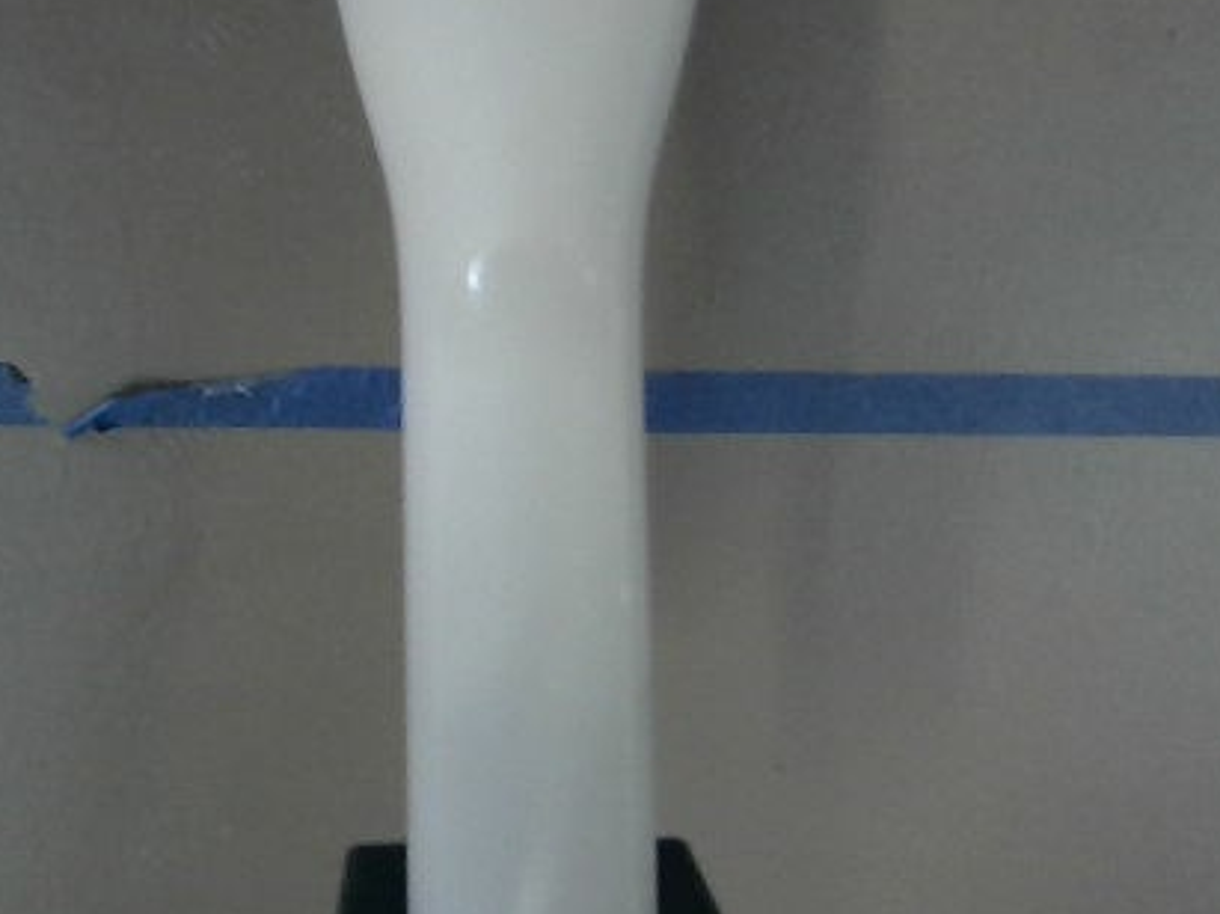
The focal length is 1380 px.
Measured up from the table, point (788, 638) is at 0mm.
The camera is 194mm above the table.
